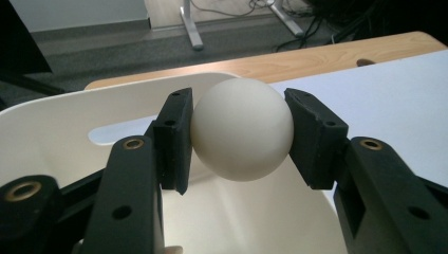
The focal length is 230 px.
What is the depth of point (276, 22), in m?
1.923
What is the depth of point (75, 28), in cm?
155.3
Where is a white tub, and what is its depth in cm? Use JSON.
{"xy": [48, 131], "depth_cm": 16.8}
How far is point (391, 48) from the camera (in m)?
0.542
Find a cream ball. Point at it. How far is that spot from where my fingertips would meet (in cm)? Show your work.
Where the fingertips would meet: pixel (233, 117), depth ~ 10.8 cm
Cream ball: pixel (241, 129), depth ~ 9.0 cm
Forward = object depth - fingertip depth = 9.0 - 10.8 = -1.8 cm
Right of the fingertips ~ 0.2 cm
Down from the fingertips ~ 0.6 cm
Total distance = sqrt(forward**2 + right**2 + down**2) = sqrt((-1.8)**2 + 0.2**2 + 0.6**2) = 1.9 cm
